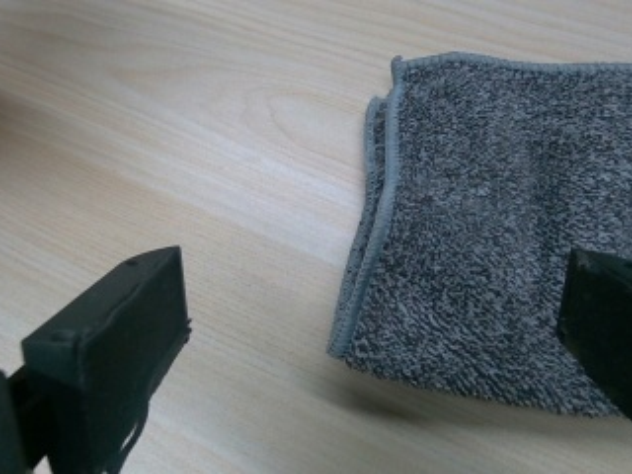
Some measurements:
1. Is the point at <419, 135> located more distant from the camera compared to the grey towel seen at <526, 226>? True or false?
True
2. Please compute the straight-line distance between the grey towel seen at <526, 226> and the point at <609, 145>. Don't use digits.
Forty-five millimetres
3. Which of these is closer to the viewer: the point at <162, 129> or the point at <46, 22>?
The point at <162, 129>
